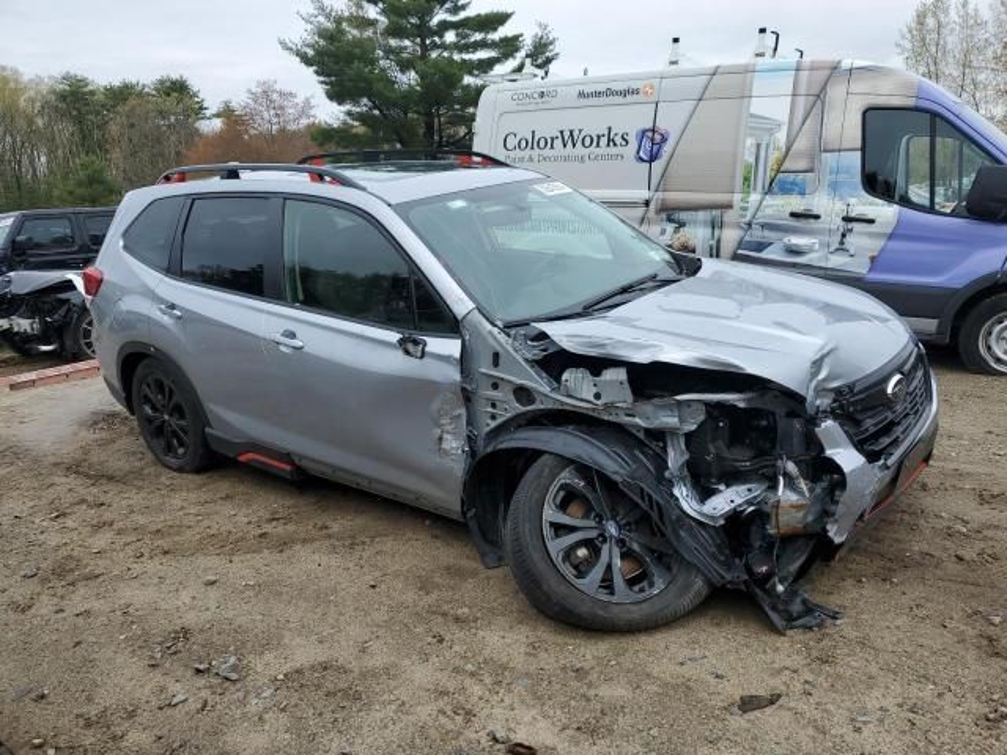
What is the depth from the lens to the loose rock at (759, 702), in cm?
279.7
